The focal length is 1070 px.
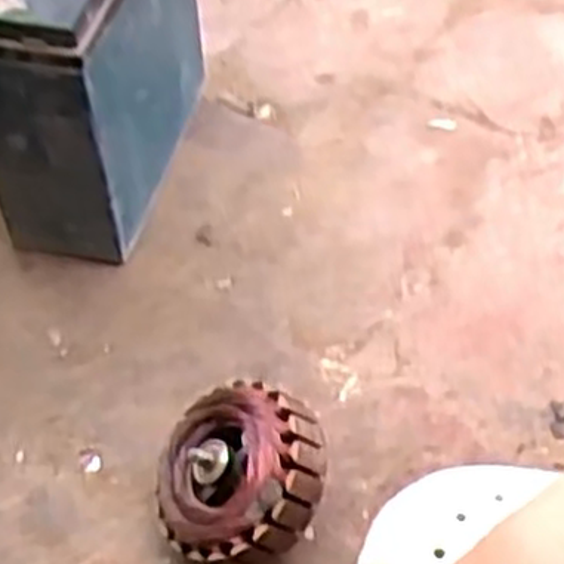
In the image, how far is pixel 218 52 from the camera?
810mm

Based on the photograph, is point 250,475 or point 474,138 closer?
point 250,475

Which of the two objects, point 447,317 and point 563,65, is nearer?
point 447,317

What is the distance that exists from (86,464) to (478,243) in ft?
0.914

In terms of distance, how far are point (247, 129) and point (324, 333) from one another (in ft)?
0.625

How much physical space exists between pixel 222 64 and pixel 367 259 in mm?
218

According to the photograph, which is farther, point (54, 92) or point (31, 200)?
point (31, 200)

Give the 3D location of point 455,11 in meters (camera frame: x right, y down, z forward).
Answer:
(0.136, -0.212, 0.844)

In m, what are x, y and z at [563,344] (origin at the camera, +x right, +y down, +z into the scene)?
(0.164, 0.036, 0.614)

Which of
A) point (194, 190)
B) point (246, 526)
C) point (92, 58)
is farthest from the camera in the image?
point (194, 190)

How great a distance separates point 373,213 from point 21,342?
0.764ft

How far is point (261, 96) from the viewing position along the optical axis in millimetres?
766

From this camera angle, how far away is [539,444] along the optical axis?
0.572 meters

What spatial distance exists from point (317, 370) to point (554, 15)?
388mm

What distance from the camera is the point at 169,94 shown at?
70.6 centimetres

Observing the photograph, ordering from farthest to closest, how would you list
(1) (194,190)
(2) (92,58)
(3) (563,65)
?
1. (3) (563,65)
2. (1) (194,190)
3. (2) (92,58)

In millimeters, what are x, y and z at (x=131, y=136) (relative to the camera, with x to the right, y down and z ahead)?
(-88, -84, 638)

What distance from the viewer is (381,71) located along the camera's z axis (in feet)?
2.587

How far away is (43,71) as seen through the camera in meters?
0.571

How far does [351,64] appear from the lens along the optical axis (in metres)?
0.792

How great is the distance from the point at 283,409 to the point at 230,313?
5.81 inches

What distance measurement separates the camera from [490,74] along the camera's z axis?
0.781 m

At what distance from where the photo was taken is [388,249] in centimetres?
67.5
